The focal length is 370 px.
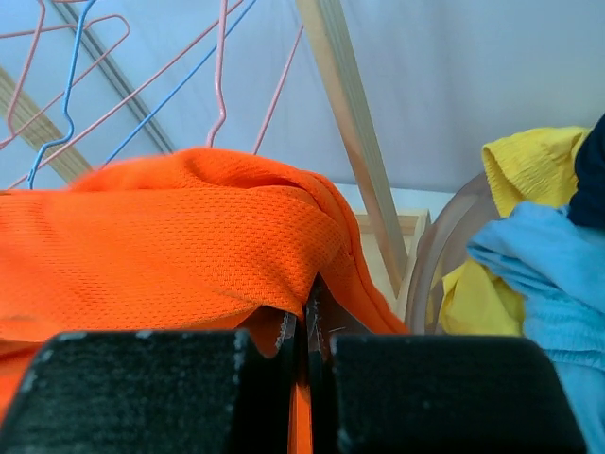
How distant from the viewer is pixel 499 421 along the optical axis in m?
0.03

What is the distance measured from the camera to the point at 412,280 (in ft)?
1.60

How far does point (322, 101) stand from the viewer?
2.162 ft

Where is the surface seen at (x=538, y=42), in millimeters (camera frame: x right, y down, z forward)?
(278, -211, 428)

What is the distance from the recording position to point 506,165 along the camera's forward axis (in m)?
0.46

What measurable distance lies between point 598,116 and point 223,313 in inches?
22.12

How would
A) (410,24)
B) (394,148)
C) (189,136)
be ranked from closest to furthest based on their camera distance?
(410,24), (394,148), (189,136)

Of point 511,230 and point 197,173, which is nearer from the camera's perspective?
point 197,173

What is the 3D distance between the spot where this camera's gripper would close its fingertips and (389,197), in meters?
0.29

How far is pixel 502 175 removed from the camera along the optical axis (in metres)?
0.47

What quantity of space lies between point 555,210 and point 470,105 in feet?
0.72

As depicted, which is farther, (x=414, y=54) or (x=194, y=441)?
(x=414, y=54)

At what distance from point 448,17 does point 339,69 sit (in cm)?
25.1

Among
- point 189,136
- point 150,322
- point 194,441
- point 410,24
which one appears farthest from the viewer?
point 189,136

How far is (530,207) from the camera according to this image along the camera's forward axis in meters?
0.39

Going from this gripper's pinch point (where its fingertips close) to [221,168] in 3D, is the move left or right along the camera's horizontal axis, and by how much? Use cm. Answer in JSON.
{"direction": "left", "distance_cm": 2.6}

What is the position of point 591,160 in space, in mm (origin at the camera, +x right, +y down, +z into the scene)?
(302, -60, 374)

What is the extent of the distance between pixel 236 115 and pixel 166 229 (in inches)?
29.81

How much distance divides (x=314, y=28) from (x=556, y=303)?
34.7 cm

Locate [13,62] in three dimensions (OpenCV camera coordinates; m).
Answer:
(-0.584, -0.305, 0.697)

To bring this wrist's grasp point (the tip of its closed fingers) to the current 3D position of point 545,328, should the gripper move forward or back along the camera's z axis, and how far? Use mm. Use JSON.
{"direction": "forward", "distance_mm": 194}

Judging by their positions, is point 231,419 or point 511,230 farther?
point 511,230

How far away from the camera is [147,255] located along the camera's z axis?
0.10m

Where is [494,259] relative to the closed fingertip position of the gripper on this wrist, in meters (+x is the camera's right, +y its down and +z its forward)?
(0.211, 0.030, 0.248)

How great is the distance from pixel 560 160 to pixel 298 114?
45.3 cm

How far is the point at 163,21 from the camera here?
695 mm

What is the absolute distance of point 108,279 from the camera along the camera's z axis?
4.17 inches
